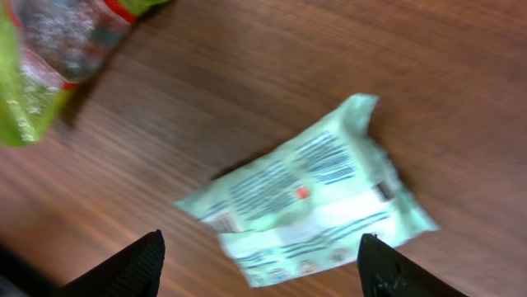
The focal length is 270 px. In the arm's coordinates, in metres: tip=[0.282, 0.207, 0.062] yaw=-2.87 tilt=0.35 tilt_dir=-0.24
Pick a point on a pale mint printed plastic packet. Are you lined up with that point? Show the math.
Pale mint printed plastic packet: at (291, 209)
Going straight down, the gripper lands at: (286, 196)
Error right in the image ≈ 0.003 m
Error up in the image ≈ -0.006 m
Image right, in the arm's axes = (cos(yaw), sin(yaw)) = (cos(-2.87), sin(-2.87)) = (-0.963, -0.268)
Image up, in the arm's axes = (-sin(yaw), cos(yaw)) = (0.268, -0.963)
Move = error right × image right + error up × image up = 0.003 × (-0.963, -0.268) + (-0.006) × (0.268, -0.963) = (-0.004, 0.005) m
Goal = tip + move = (0.282, 0.207) + (-0.004, 0.005) = (0.278, 0.212) m
Length of the move = √((-0.004)² + 0.005²) = 0.006 m
Lined up (within 0.02 m)? 0.006 < 0.02, so yes
